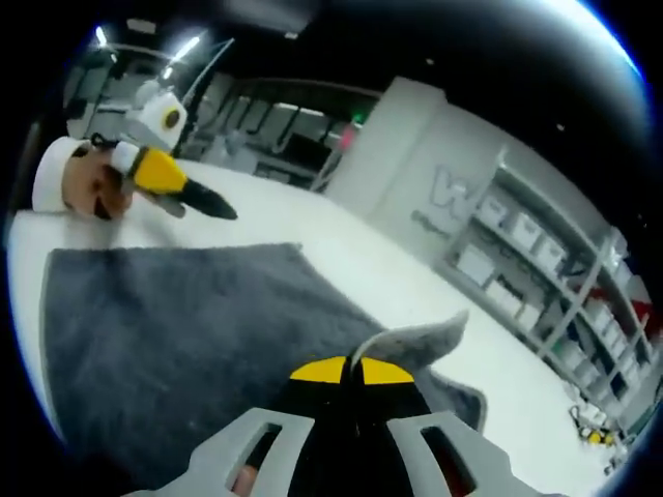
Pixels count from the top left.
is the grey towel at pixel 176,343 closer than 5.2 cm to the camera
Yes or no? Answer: No
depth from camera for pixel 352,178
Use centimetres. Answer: About 276.4 cm from the camera.
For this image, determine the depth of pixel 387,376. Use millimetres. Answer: 83 mm from the camera.
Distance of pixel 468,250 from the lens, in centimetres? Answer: Close to 199.9 cm.
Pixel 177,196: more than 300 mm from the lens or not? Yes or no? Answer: No
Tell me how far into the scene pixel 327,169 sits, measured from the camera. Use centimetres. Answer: Somewhere near 280.5 cm.
